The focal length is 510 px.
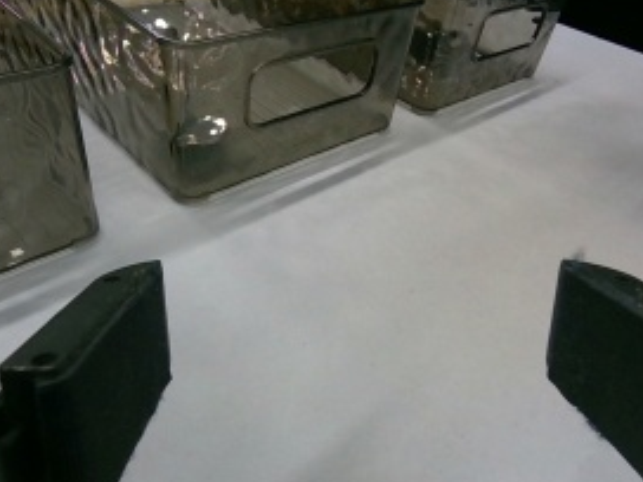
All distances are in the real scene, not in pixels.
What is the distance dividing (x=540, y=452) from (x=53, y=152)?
0.20 meters

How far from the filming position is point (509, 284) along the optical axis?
23.0 cm

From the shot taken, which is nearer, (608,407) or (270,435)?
(608,407)

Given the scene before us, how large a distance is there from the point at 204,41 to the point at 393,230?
11.9 cm

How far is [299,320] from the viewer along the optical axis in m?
0.20

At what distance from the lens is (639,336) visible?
7.5 cm

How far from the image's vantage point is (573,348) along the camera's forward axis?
3.47 inches

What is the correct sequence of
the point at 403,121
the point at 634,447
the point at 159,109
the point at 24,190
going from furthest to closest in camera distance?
1. the point at 403,121
2. the point at 159,109
3. the point at 24,190
4. the point at 634,447

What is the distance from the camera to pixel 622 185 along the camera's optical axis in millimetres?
310

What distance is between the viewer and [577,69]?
1.481ft

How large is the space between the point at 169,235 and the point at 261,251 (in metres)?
0.04

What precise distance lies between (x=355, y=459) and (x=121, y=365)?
0.11 metres

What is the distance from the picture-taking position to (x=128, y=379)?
7.6 cm

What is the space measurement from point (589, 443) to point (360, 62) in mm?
220

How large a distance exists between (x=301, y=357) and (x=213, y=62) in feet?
0.40

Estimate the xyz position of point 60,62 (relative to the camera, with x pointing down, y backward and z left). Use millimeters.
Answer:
(-59, -169, 86)

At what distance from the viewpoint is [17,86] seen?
0.531 feet

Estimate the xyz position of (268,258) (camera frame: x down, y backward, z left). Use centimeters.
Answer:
(0.8, -22.4, 2.3)

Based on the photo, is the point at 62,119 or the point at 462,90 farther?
the point at 462,90

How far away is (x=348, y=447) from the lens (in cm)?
16.1

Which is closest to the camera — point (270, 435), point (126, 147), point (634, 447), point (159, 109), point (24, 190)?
point (634, 447)

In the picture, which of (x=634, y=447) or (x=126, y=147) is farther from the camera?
(x=126, y=147)

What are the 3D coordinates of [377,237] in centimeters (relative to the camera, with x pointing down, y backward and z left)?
(-0.2, -24.3, -2.6)
